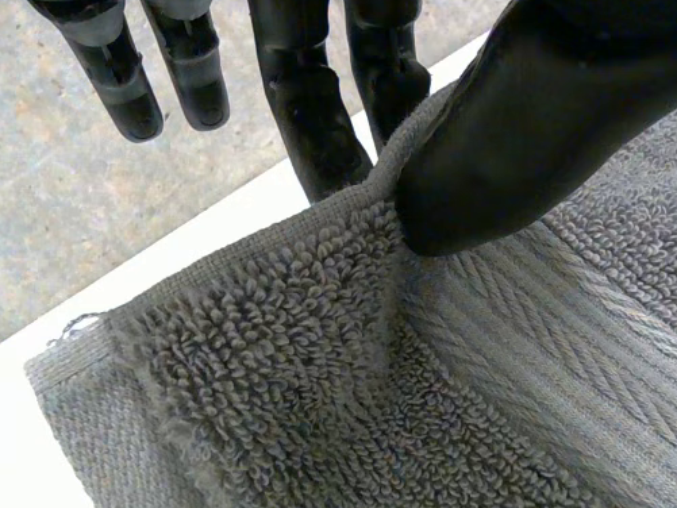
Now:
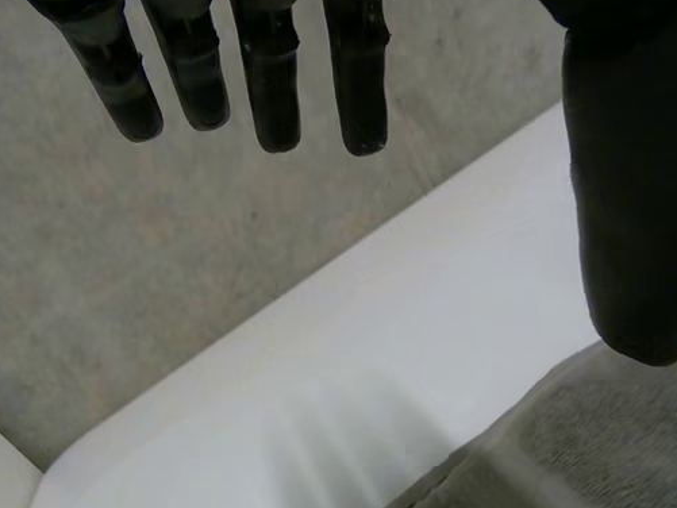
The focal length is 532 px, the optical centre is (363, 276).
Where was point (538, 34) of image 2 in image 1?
out of view
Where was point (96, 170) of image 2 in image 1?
out of view
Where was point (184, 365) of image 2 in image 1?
[83, 290]
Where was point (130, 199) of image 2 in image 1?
[9, 82]
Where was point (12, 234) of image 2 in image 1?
out of view
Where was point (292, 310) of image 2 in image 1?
[212, 223]
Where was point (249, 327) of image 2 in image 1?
[161, 245]
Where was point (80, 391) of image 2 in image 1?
out of view
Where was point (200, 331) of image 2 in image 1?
[103, 251]
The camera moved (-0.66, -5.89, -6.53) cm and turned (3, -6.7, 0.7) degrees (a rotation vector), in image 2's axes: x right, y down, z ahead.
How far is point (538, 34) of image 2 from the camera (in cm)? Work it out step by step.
Same point in image 1: out of view, so can't triangulate
Depth ≈ 69.4 cm
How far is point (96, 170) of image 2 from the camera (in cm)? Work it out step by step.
Same point in image 1: out of view, so can't triangulate
Depth ≈ 55.6 cm
